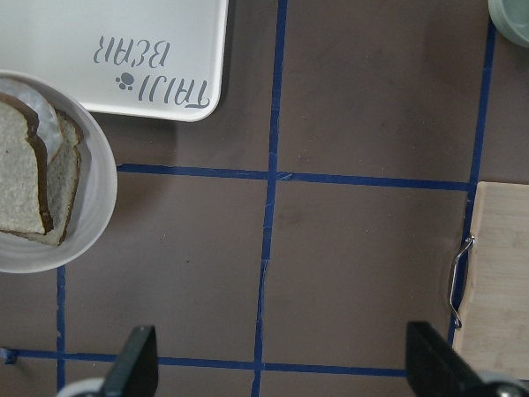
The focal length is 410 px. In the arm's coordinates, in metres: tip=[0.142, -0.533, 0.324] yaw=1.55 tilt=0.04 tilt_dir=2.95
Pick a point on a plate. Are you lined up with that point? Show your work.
Plate: pixel (96, 202)
Where the gripper would land: (257, 214)
Error right in the picture ≈ -0.172 m
Error up in the picture ≈ 0.022 m
Picture right, in the arm's axes = (cos(yaw), sin(yaw)) = (cos(1.55), sin(1.55)) = (0.021, 1.000)
Picture up, in the arm's axes = (-sin(yaw), cos(yaw)) = (-1.000, 0.021)
Move = error right · picture right + error up · picture up = -0.172 · (0.021, 1.000) + 0.022 · (-1.000, 0.021) = (-0.026, -0.172) m
Goal = tip + move = (0.142, -0.533) + (-0.026, -0.172) = (0.116, -0.705) m
Distance to move = √((-0.026)² + (-0.172)²) = 0.174 m
Lined up (within 0.02 m)? 0.174 ≥ 0.02, so no
